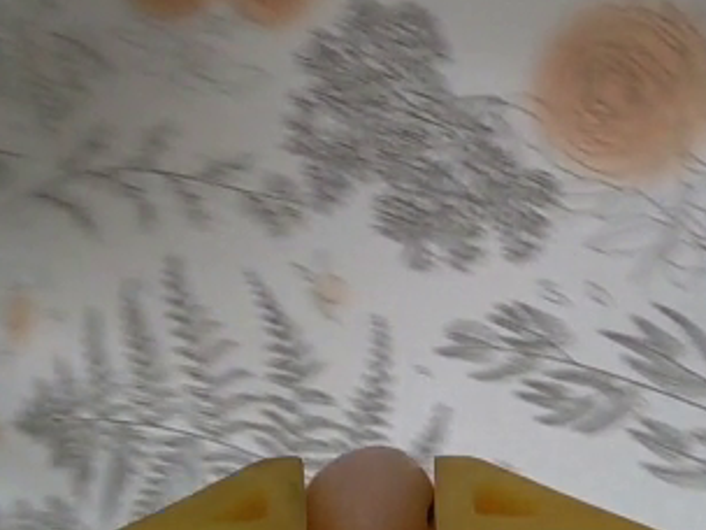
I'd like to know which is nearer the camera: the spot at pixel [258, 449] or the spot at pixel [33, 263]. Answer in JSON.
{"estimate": "spot at pixel [258, 449]"}
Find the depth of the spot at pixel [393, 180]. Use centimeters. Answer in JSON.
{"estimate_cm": 23.6}
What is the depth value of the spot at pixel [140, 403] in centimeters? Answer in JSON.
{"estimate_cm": 28.2}
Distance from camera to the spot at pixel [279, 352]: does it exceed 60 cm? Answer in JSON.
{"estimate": false}
